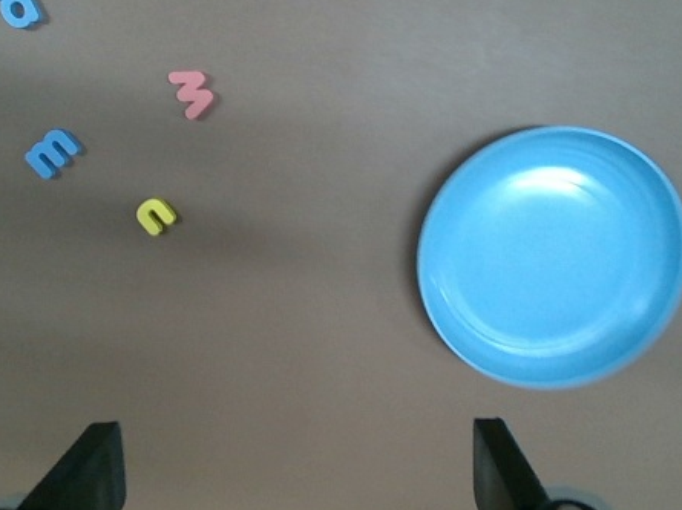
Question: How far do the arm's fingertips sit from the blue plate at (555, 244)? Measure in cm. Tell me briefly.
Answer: 33.5 cm.

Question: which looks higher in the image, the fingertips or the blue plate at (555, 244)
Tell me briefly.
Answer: The blue plate at (555, 244) is higher in the image.

